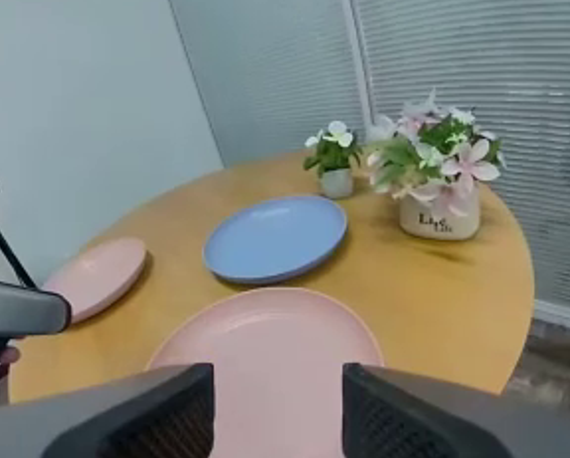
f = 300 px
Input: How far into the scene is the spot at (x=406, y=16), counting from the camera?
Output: The camera sees the spot at (x=406, y=16) at a depth of 79.3 cm.
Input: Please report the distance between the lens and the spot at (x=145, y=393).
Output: Seen from the camera, the spot at (x=145, y=393) lies at a depth of 7.7 cm.
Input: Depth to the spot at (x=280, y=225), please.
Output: In this image, the depth of the spot at (x=280, y=225) is roughly 56.4 cm.
